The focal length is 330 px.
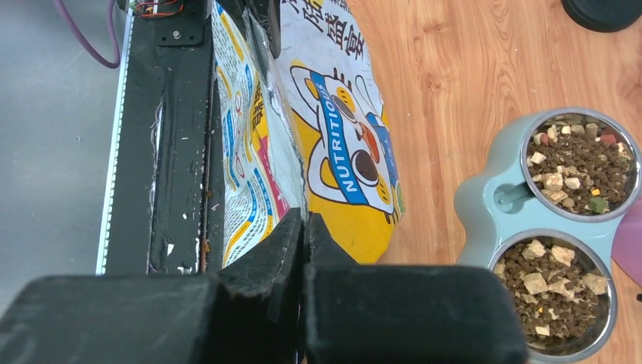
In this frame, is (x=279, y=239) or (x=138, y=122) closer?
(x=279, y=239)

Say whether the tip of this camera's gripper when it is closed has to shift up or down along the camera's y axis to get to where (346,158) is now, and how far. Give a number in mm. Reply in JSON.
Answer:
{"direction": "up", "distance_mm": 32}

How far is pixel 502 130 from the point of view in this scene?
1.392ft

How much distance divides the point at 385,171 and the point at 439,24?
337 millimetres

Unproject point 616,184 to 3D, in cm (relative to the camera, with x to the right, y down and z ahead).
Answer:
(33.7, 0.5, 36.2)

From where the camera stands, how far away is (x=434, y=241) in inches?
15.79

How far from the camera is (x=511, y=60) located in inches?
17.72

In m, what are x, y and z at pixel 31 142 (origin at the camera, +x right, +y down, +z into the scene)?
(-0.392, -0.052, 0.440)

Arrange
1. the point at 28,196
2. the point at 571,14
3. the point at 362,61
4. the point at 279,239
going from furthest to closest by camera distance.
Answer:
the point at 571,14 > the point at 28,196 > the point at 362,61 > the point at 279,239

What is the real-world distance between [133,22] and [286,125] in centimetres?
45.6

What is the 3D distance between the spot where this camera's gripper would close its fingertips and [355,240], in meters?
0.056

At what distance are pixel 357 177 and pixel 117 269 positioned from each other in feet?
1.170

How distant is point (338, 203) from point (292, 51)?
0.105 meters

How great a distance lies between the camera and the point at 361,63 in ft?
0.917

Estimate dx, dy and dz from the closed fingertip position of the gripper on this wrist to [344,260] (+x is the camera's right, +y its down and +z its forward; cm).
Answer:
(1.3, 0.4, -5.9)

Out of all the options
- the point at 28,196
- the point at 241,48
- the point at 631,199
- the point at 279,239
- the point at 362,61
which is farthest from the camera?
the point at 28,196

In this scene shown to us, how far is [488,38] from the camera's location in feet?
1.503

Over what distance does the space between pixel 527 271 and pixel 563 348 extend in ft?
0.268

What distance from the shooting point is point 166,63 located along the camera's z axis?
1.510 feet

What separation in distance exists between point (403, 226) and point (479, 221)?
8.6 cm

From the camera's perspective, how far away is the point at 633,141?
0.364 meters

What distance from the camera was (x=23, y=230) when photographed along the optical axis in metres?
0.416

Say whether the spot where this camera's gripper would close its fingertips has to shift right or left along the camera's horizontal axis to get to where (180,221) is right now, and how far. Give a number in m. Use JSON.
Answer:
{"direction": "left", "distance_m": 0.170}

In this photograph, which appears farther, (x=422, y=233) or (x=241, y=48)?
(x=422, y=233)

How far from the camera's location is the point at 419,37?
0.461 m

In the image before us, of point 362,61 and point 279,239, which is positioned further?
point 362,61

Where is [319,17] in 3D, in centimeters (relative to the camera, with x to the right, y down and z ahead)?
(0.2, -12.2, 24.4)
